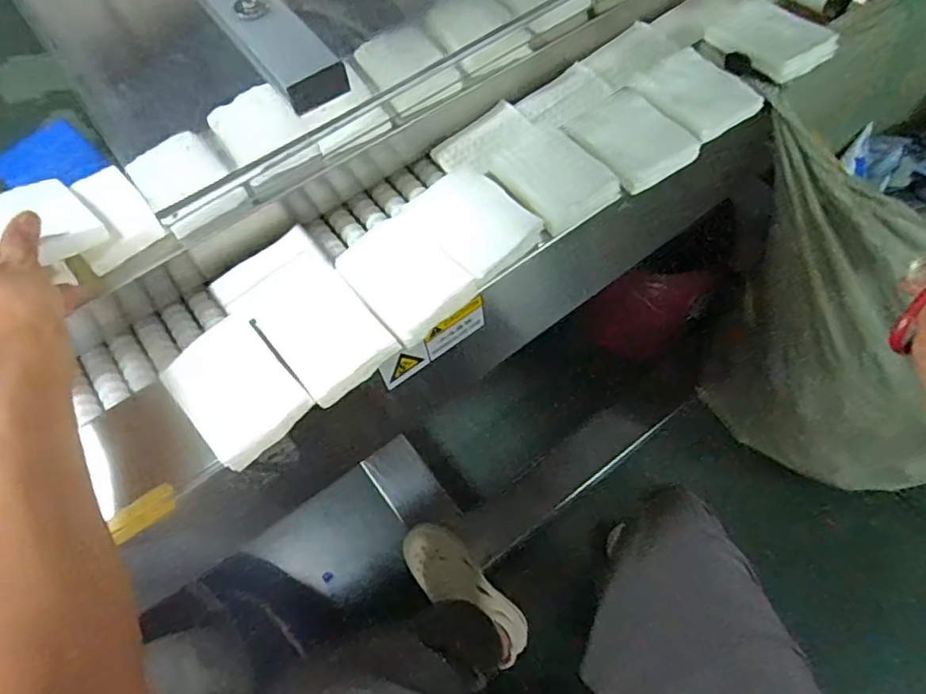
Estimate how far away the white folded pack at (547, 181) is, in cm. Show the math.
Opposite edges: (524, 135), (601, 211)
Actual size ≈ 9.3 cm
Apparent size = √((601 - 524)² + (211 - 135)²) = 108 px
Focal length ≈ 600 px
Depth = focal length × actual size / apparent size = 600 × 9.3 / 108 = 51.7 cm
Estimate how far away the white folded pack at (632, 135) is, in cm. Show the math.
Opposite edges: (598, 103), (671, 174)
Actual size ≈ 9.0 cm
Apparent size = √((671 - 598)² + (174 - 103)²) = 102 px
Depth = focal length × actual size / apparent size = 600 × 9.0 / 102 = 52.9 cm
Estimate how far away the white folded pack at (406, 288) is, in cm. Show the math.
Opposite edges: (367, 233), (445, 319)
Actual size ≈ 9.4 cm
Apparent size = √((445 - 367)² + (319 - 233)²) = 116 px
Depth = focal length × actual size / apparent size = 600 × 9.4 / 116 = 48.6 cm
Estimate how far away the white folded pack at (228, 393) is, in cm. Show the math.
Opposite edges: (192, 342), (275, 443)
Actual size ≈ 9.8 cm
Apparent size = √((275 - 192)² + (443 - 342)²) = 131 px
Depth = focal length × actual size / apparent size = 600 × 9.8 / 131 = 44.9 cm
